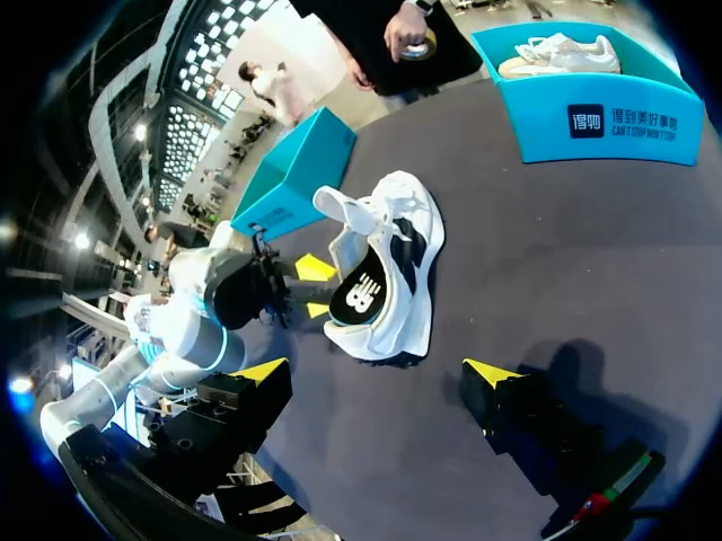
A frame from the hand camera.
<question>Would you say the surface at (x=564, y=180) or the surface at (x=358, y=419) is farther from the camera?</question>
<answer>The surface at (x=358, y=419)</answer>
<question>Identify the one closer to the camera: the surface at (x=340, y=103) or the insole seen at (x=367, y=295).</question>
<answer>The insole seen at (x=367, y=295)</answer>
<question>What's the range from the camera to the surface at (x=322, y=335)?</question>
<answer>~0.41 metres</answer>
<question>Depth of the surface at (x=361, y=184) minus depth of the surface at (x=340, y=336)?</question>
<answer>~0.27 metres</answer>
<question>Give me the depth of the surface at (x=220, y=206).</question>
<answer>~5.52 metres</answer>
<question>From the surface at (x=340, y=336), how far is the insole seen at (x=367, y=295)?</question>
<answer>~0.06 metres</answer>
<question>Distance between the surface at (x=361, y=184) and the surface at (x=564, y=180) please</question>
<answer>~0.40 metres</answer>
